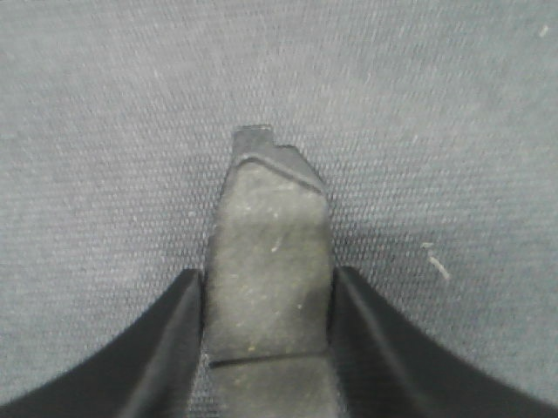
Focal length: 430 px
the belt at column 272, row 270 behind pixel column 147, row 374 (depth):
4.9 centimetres
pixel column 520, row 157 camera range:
14.2 centimetres
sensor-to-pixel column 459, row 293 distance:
14.6 centimetres
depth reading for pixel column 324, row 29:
14.6 centimetres
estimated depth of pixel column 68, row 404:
6.1 centimetres
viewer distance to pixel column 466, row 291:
14.6 centimetres
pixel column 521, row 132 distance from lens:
14.2 centimetres
